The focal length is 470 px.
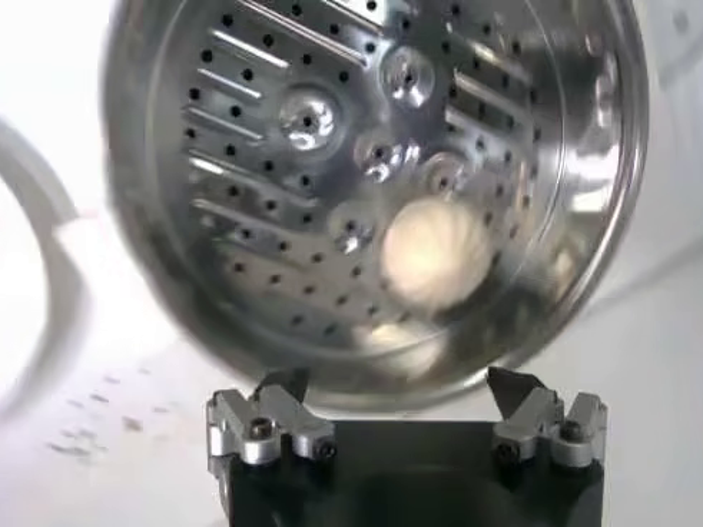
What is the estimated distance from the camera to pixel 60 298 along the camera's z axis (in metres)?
0.43

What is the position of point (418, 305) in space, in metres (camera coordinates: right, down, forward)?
(0.050, 0.031, 0.341)

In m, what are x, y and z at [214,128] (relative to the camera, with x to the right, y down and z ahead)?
(-0.085, -0.084, 0.296)

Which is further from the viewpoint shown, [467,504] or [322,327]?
[322,327]

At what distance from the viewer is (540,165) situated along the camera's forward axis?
34.7 cm

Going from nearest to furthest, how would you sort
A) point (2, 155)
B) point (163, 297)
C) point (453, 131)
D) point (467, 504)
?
point (467, 504) < point (163, 297) < point (453, 131) < point (2, 155)

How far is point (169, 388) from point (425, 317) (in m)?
0.28

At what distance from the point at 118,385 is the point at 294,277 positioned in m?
0.25

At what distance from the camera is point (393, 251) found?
1.083ft

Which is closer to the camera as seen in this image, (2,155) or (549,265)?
(549,265)

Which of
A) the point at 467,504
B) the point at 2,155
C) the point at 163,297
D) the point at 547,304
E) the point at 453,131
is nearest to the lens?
the point at 467,504

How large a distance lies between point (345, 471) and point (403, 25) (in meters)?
0.28

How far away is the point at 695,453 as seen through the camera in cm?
38.8

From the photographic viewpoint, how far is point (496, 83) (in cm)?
32.7

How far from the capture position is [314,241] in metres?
0.33

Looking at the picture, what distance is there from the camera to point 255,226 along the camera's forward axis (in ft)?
1.04

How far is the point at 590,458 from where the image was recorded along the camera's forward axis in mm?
140

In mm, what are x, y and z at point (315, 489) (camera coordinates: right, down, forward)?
(-10, 63, 132)

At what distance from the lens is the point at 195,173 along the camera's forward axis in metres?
0.30

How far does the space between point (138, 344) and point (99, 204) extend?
0.440ft

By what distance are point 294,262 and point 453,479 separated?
21.5 centimetres

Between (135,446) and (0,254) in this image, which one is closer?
(0,254)

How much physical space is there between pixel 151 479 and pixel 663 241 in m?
0.65
